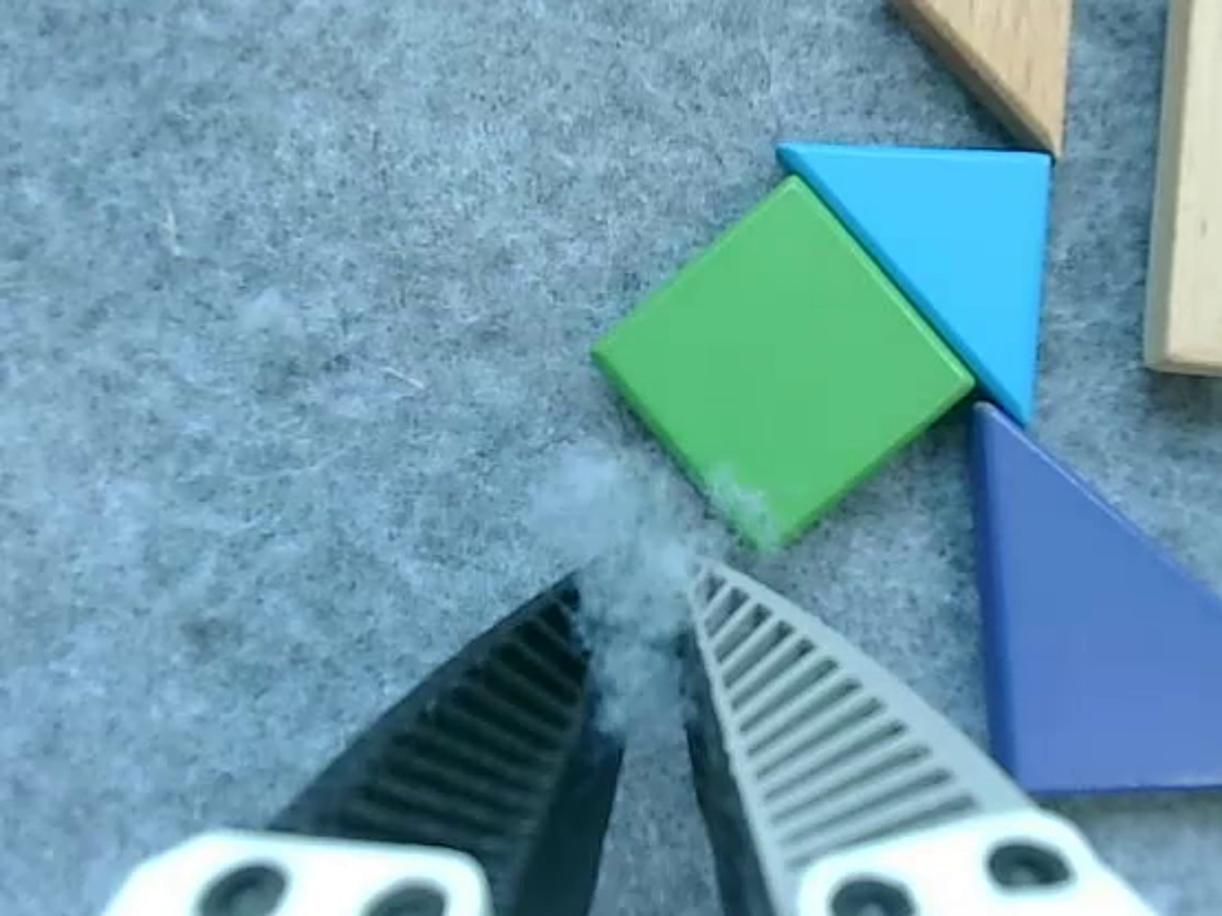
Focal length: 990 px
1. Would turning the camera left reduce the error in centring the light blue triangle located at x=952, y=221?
No.
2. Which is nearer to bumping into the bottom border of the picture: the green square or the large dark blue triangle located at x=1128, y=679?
The large dark blue triangle.
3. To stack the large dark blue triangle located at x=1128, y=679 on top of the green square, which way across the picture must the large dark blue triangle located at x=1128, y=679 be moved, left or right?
Left.
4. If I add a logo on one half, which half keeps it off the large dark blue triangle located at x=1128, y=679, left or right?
Left.
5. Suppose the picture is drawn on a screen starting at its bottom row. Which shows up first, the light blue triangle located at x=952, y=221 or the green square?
The green square.
